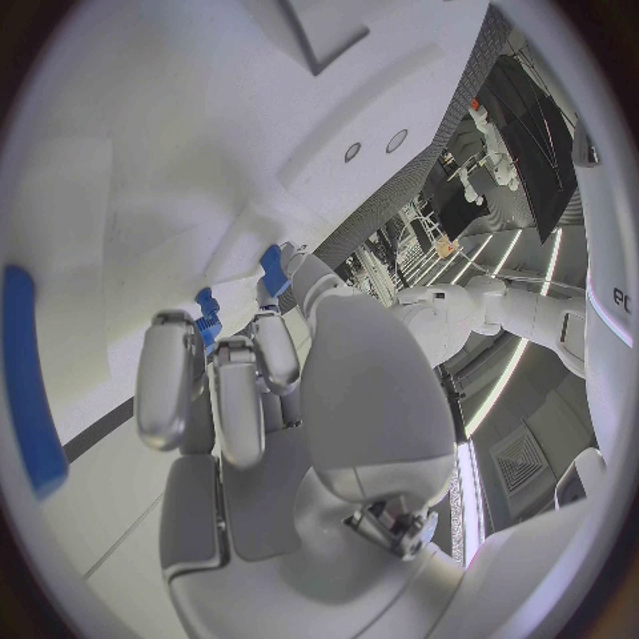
### What's the depth to the point at column 304, row 152, in centimeters? Digits only.
7.7

### What's the depth to the point at column 221, row 258, in centimeters? Digits only.
10.4

### What's the depth to the point at column 274, row 229, in centimeters? Digits only.
12.1

### What's the depth to the point at column 157, row 256, in centimeters? Digits only.
6.1

### What's the depth to the point at column 153, row 281, in centimeters? Digits only.
6.9

